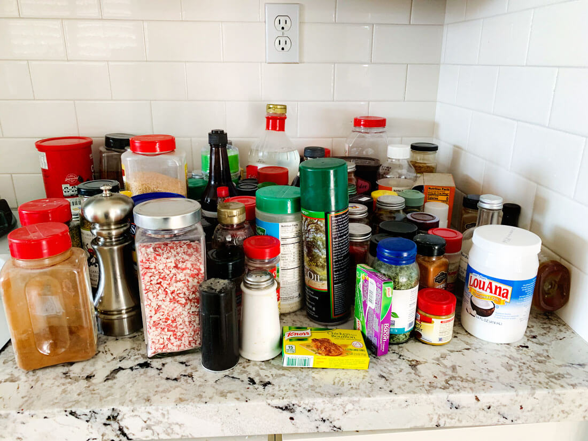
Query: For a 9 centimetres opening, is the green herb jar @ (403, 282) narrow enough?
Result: Yes.
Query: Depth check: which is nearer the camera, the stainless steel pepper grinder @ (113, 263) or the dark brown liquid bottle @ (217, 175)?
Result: The stainless steel pepper grinder.
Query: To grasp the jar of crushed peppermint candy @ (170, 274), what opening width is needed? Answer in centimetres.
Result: Roughly 8.4 centimetres.
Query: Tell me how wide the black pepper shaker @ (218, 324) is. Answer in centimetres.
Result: Roughly 4.5 centimetres.
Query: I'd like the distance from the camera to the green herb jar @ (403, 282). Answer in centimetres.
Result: Roughly 75.1 centimetres.
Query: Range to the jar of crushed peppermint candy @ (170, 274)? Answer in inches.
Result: Roughly 28.9 inches.
